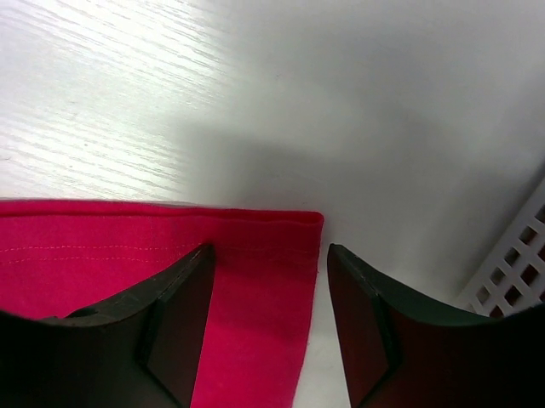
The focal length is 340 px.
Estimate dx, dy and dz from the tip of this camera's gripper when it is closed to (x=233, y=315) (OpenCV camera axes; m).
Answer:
(-0.017, 0.034, 0.013)

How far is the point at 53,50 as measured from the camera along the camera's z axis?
109 millimetres

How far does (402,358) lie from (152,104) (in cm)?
10.9

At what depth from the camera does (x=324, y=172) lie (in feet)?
0.447

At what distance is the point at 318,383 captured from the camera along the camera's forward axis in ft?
0.635

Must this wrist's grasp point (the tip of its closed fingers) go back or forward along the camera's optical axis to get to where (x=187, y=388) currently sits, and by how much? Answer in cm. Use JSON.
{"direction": "back", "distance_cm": 4.5}

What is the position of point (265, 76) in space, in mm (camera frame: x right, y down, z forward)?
(-1, -45, 118)

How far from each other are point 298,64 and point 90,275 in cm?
12.2

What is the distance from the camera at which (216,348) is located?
170 millimetres

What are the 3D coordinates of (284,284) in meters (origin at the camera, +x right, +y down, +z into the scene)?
(0.007, 0.038, 0.156)

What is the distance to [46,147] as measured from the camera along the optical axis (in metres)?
0.123

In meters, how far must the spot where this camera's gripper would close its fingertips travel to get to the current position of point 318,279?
0.031

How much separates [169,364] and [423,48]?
13.0 centimetres

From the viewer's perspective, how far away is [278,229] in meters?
0.142

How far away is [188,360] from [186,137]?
7.7cm

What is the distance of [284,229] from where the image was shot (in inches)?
5.61

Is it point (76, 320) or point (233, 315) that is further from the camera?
point (233, 315)

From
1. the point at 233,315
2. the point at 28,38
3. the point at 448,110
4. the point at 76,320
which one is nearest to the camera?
the point at 76,320

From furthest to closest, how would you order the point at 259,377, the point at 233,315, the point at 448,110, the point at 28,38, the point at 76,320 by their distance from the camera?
the point at 259,377, the point at 233,315, the point at 448,110, the point at 28,38, the point at 76,320

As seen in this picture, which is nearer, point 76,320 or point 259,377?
point 76,320

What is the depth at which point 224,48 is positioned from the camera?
0.371 ft

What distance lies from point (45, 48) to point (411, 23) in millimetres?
123

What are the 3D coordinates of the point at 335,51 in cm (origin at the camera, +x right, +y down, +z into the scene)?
(2.3, -5.3, 11.6)

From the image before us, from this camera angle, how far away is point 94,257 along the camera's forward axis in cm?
14.0

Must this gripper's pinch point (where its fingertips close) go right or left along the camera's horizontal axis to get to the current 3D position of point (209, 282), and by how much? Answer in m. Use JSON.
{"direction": "left", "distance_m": 0.025}

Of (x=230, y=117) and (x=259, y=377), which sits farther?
(x=259, y=377)

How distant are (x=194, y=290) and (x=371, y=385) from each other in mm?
60
